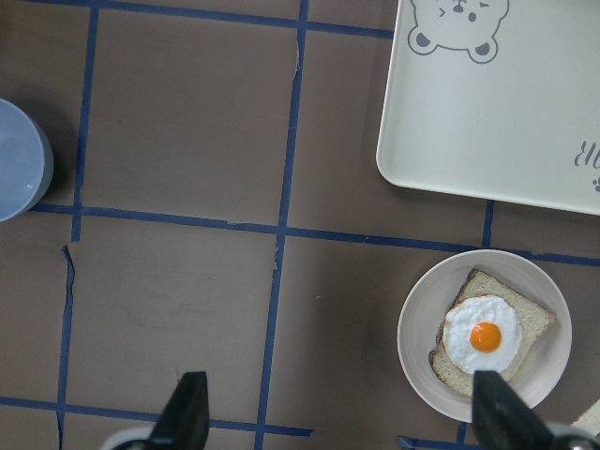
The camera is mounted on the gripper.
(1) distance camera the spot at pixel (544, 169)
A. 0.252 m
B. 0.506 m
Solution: B
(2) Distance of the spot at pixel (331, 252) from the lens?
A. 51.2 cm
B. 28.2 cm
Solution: A
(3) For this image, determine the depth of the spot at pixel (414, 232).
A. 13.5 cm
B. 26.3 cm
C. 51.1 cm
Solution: C
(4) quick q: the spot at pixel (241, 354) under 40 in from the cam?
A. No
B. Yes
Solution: B
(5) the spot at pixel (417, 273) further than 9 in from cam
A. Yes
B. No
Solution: A
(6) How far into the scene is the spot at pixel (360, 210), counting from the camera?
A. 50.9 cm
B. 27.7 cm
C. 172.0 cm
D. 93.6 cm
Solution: A
